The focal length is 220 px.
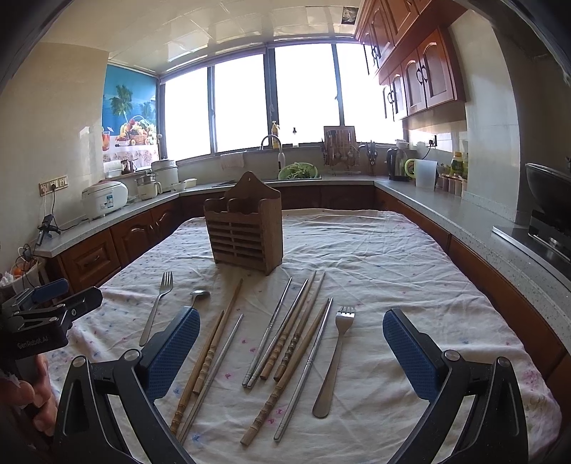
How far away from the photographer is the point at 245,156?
6.174 ft

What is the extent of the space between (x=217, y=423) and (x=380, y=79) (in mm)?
2173

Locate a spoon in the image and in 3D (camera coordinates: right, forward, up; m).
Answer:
[200,294], at (-0.151, 0.342, -0.084)

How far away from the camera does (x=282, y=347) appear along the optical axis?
23.9 cm

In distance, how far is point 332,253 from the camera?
472 millimetres

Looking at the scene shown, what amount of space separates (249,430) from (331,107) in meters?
2.253

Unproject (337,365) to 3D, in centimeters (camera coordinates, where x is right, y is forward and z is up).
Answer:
(5.1, 20.7, -12.9)

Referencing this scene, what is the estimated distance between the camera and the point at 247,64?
169.7cm

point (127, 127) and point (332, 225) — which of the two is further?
point (127, 127)

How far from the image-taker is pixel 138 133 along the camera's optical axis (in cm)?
164.2

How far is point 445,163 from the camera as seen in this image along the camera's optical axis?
3.786ft

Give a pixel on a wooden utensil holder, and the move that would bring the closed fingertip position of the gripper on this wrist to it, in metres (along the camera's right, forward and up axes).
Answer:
(246,232), offset (-0.079, 0.260, 0.059)

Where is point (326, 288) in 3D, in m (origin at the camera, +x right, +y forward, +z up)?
(0.058, 0.350, -0.071)

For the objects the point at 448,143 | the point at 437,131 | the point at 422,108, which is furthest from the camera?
the point at 437,131

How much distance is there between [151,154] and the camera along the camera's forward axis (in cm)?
189.8

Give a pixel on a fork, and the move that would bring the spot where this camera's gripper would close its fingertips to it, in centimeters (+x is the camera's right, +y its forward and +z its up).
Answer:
(150,323), offset (-21.6, 14.3, -8.3)

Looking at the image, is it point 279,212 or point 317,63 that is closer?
point 279,212

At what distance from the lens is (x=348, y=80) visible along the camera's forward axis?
164.8cm

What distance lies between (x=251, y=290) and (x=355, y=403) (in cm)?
24.7

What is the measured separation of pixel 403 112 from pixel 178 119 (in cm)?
227.8
